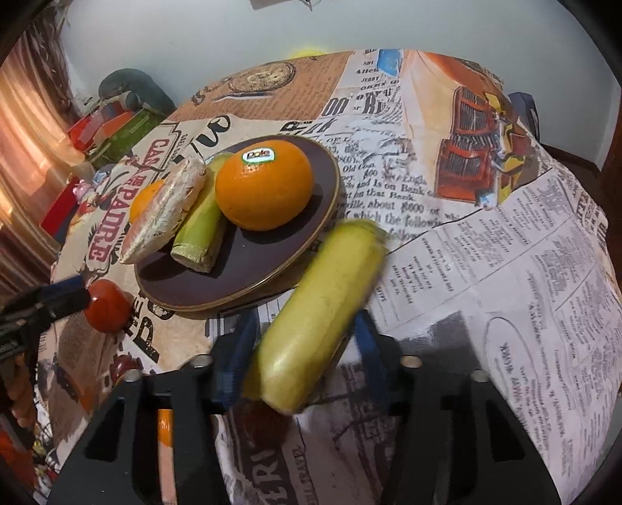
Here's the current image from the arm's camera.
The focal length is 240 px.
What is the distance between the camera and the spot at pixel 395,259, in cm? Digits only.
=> 13.8
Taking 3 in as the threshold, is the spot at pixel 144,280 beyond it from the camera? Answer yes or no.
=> Yes.
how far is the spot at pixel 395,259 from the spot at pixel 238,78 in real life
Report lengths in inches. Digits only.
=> 18.6
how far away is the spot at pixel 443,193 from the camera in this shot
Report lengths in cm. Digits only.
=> 15.1
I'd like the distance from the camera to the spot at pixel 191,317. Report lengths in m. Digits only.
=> 0.147
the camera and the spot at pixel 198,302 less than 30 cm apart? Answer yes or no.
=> Yes.
